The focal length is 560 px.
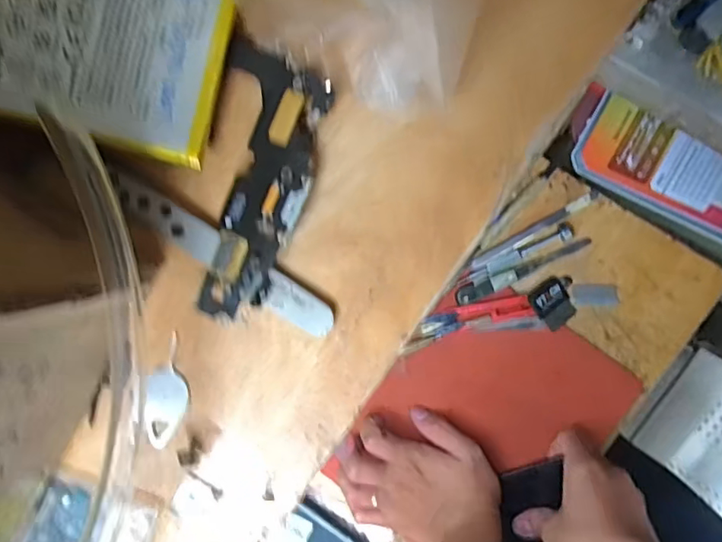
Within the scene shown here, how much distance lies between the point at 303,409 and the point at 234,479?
2.9 cm

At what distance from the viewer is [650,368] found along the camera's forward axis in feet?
1.72

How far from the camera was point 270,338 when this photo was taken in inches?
5.99

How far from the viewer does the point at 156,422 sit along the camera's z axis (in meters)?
0.16

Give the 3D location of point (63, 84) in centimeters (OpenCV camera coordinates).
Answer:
(-7.3, -4.6, 13.4)

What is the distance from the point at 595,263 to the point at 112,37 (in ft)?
1.57

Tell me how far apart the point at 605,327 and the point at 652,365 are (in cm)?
5.3

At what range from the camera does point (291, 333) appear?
0.15m

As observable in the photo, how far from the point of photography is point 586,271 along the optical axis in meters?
0.53

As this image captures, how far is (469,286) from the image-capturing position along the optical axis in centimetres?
51.8

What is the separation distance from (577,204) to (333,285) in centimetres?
42.8

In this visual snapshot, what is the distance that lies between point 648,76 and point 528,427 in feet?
1.11

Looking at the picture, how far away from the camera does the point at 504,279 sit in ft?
1.70

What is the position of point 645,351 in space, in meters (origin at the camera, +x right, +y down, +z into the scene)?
(0.259, 0.073, 0.524)

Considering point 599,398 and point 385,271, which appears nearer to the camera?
point 385,271

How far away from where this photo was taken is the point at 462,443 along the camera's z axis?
1.668 ft

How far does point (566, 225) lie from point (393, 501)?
0.30m

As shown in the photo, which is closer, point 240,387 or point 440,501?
point 240,387

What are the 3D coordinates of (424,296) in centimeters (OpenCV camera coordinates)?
(1.7, 0.7, 14.9)

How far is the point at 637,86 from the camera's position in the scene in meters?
0.31

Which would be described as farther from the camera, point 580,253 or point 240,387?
point 580,253
